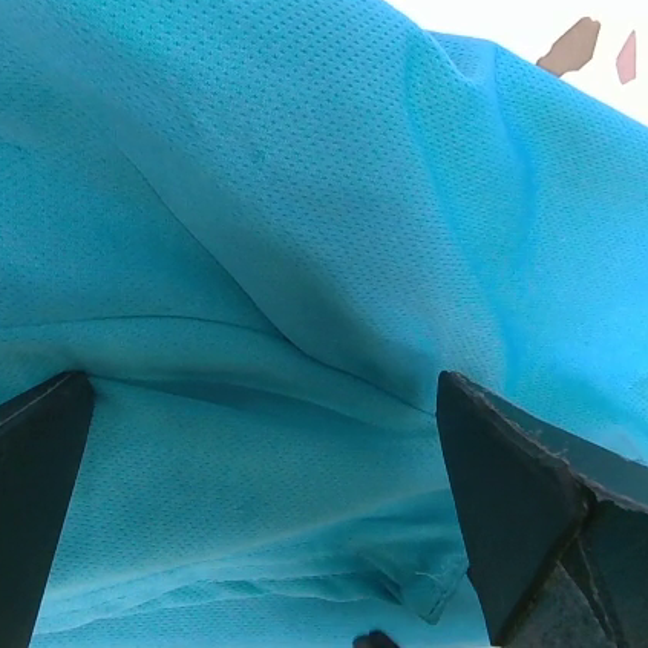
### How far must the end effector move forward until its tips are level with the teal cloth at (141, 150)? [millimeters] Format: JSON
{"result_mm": 21}

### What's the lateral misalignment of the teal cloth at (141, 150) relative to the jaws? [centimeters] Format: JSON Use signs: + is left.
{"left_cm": 2.2}

